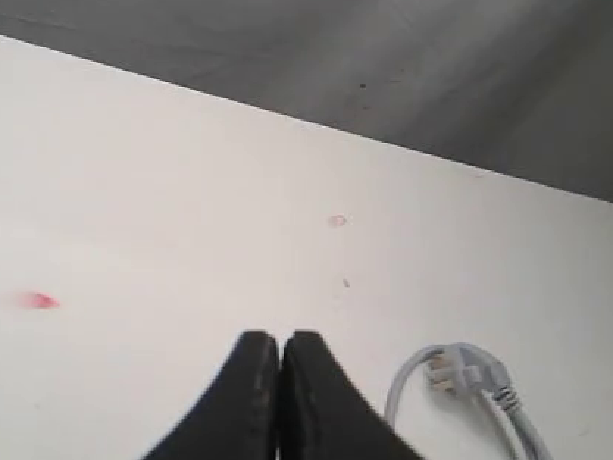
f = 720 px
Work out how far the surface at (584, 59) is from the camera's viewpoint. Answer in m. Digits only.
0.936
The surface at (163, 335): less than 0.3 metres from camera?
Nope.
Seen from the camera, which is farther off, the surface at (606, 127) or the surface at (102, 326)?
surface at (606, 127)
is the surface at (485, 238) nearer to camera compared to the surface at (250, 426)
Nope.
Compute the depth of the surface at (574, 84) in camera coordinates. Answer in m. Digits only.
0.960
